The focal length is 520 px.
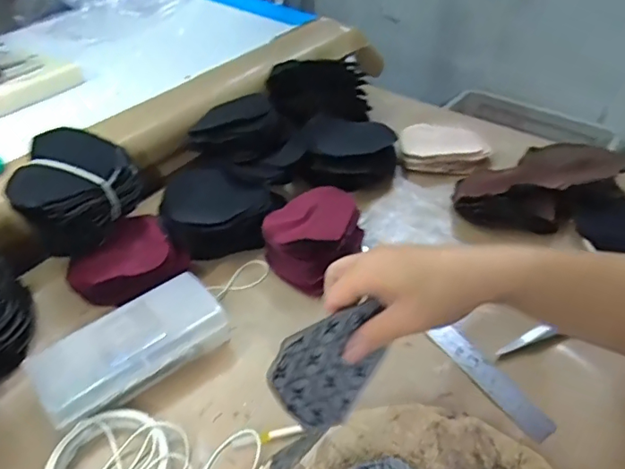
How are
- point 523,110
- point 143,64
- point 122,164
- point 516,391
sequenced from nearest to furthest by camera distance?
point 516,391 < point 122,164 < point 143,64 < point 523,110

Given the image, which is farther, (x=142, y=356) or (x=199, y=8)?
(x=199, y=8)

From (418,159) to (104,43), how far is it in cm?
53.5

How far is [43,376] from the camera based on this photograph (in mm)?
417

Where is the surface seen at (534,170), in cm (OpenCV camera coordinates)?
(27.3, -7.9, 64.1)

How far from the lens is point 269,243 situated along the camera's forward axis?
54.9 cm

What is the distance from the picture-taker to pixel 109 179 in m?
0.499

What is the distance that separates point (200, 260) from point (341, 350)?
0.783 ft

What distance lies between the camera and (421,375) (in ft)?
1.516

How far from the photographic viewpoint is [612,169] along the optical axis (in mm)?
628

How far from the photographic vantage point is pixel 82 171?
499 mm

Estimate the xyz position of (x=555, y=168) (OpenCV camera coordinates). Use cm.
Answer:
(30.5, -8.2, 65.2)

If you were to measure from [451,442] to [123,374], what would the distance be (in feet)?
0.878

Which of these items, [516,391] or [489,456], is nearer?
[489,456]

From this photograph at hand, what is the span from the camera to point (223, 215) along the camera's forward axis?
55.3cm

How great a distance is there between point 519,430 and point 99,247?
0.427 m

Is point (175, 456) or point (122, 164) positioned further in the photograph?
point (122, 164)

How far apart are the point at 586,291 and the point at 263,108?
15.99 inches

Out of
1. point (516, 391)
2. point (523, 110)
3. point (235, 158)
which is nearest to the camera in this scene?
point (516, 391)

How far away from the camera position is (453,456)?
39.7cm

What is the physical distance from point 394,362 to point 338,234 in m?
0.140

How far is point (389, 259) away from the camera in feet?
1.164

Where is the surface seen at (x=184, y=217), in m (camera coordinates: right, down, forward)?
(-0.136, -0.018, 0.550)
